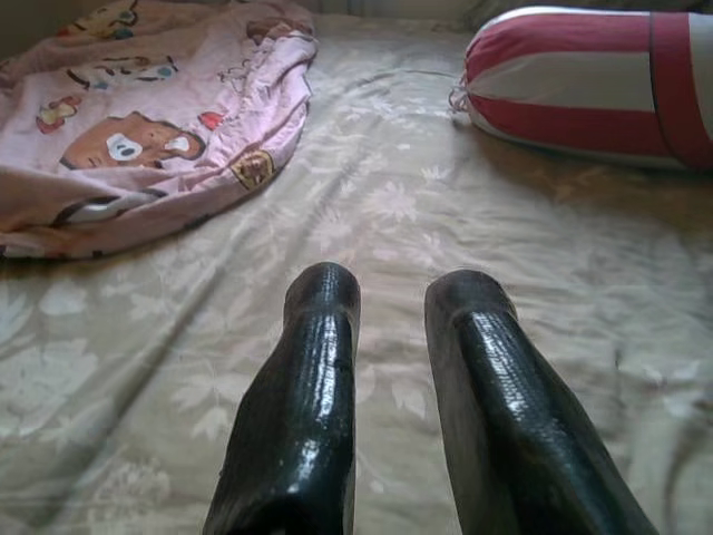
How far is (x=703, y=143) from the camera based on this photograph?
2.039 ft

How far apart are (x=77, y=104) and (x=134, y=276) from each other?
19.61 inches

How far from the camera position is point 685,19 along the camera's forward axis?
2.009ft

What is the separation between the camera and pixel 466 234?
59.1cm

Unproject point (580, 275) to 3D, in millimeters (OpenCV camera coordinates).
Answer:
(271, 6, 533)

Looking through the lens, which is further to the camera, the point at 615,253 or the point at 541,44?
the point at 541,44

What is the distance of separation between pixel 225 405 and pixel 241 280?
159 millimetres

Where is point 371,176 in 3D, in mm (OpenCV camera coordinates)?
(25, -145, 688)

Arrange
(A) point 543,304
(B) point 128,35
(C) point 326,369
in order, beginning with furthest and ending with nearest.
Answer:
(B) point 128,35
(A) point 543,304
(C) point 326,369

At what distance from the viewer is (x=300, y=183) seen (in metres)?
0.666

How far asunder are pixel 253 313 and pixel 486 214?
349mm

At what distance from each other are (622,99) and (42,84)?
1.006 m

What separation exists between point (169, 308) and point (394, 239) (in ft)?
0.922

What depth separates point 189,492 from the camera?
0.348 metres

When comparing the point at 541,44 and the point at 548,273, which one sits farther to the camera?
the point at 541,44

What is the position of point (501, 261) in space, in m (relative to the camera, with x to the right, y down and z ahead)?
(0.181, -0.012, 0.552)

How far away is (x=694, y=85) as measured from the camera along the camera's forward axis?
58.9cm

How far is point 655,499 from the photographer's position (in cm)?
34.6

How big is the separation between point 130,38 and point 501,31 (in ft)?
2.743

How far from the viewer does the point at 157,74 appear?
909 millimetres

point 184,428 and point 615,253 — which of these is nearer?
point 184,428

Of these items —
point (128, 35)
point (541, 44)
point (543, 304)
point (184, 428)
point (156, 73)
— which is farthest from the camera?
point (128, 35)

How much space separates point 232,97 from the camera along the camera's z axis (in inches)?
32.76
